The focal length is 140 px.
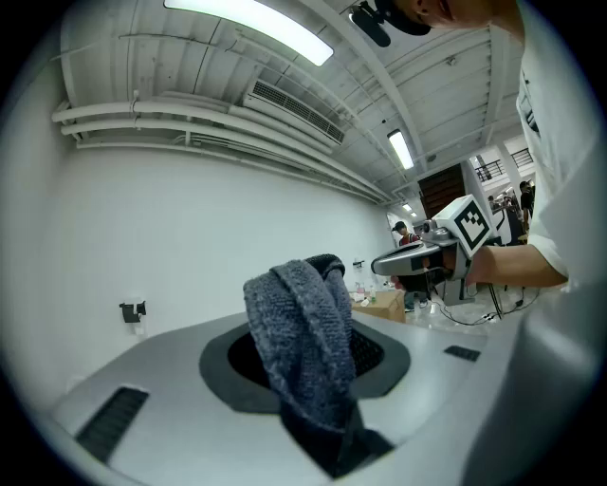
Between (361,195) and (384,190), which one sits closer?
(361,195)

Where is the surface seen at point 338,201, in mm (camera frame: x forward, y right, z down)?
(2616, 672, -749)

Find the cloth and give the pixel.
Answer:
(308, 351)

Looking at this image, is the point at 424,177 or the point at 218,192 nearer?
the point at 218,192

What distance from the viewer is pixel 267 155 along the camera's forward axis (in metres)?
1.599

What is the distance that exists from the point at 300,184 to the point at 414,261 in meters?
2.079

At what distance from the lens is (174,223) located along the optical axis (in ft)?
3.126

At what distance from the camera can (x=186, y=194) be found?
1.058 m

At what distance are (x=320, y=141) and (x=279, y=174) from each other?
0.686 meters

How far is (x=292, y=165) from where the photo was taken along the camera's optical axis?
6.233 ft

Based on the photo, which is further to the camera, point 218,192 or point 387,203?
point 387,203

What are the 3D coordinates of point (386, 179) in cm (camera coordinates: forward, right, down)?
(315.5, 212.0, -155.3)

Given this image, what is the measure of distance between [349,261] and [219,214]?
204.2 cm

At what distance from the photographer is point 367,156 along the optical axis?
2.279 m

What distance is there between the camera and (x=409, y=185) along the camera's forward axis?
10.277ft

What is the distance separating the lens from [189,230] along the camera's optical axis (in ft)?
3.376

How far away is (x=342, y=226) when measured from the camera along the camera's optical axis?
8.188 feet

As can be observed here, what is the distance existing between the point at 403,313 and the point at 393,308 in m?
0.469
